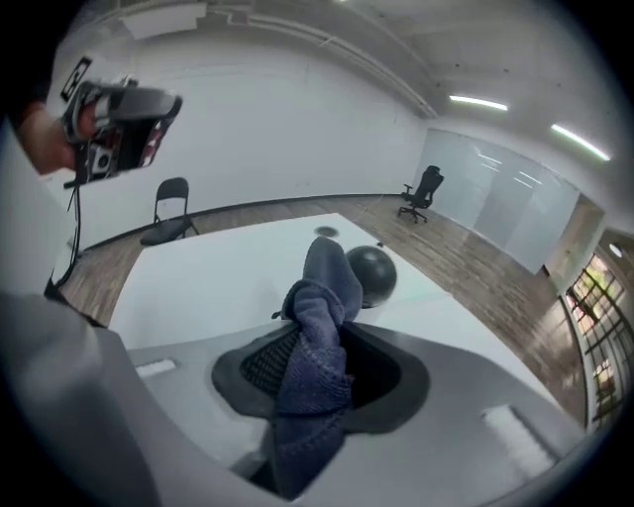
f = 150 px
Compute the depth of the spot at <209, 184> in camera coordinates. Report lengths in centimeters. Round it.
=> 189 cm or so.
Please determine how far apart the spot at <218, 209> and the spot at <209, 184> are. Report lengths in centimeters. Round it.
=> They're about 43 cm apart.
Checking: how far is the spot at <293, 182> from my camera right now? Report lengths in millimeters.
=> I'd estimate 2533 mm.
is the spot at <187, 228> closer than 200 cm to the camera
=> yes
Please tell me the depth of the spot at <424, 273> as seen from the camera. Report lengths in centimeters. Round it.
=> Somewhere near 142 cm.
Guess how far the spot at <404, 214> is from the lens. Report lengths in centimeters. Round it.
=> Looks like 283 cm.
